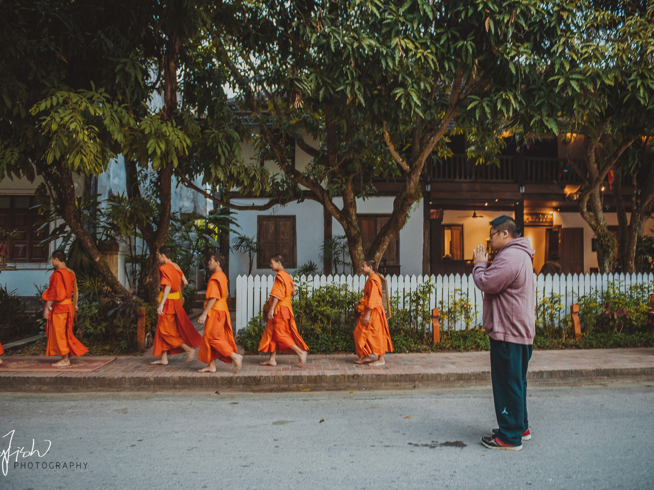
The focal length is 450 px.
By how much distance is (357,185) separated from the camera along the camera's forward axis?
40.3ft

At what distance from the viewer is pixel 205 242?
1348 cm

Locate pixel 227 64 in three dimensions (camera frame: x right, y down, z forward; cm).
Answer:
(-189, -345, 865)

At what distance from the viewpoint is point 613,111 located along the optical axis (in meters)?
7.50

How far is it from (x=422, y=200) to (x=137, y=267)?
846 centimetres

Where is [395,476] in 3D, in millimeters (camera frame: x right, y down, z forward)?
(499, 1681, 3269)

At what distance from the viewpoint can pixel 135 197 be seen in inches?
322

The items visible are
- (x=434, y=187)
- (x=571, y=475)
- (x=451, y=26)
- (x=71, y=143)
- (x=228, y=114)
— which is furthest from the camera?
(x=434, y=187)

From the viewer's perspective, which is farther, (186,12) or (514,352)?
(186,12)

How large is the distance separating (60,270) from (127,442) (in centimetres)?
355

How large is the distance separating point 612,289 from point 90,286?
968cm

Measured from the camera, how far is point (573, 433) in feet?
13.5

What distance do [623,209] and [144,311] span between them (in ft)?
34.0

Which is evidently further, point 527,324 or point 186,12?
point 186,12

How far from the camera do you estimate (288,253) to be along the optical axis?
14.1 meters

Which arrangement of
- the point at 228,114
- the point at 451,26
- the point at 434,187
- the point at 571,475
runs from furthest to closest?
the point at 434,187
the point at 228,114
the point at 451,26
the point at 571,475

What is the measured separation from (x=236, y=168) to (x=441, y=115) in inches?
163

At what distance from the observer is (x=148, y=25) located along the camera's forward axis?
7.49 metres

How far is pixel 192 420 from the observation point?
4.61 m

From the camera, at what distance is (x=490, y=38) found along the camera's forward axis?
612 cm

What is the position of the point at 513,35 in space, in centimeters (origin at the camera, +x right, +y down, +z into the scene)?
(277, -311, 667)

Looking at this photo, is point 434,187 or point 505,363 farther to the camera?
point 434,187

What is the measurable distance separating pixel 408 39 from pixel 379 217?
8.17 meters
